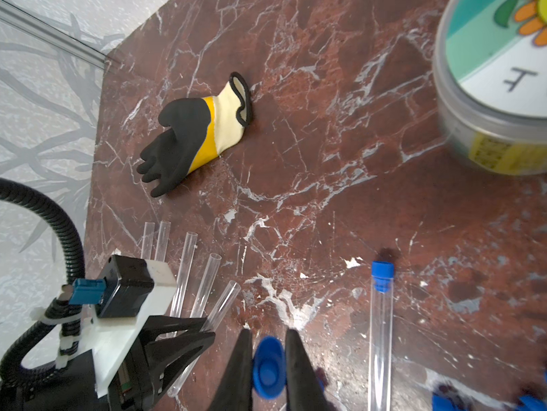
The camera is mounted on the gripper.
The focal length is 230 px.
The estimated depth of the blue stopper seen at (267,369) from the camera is 79 mm.
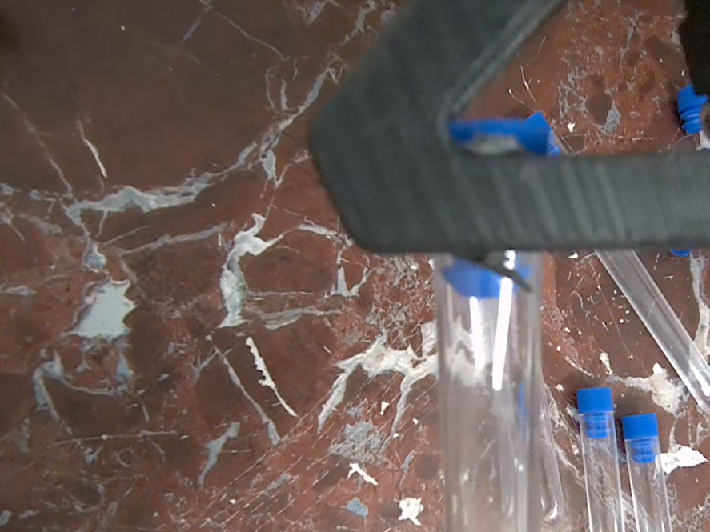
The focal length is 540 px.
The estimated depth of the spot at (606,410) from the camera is 206 mm.
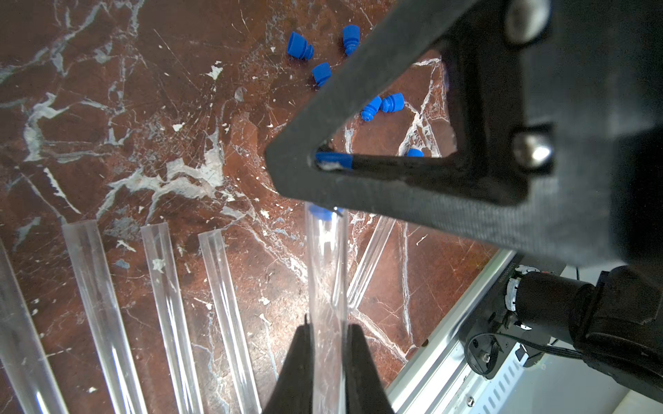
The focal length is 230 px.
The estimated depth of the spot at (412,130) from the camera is 250 mm.
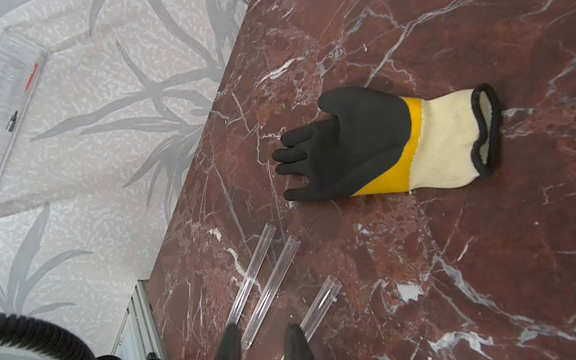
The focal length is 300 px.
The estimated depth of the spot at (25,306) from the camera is 621 mm.
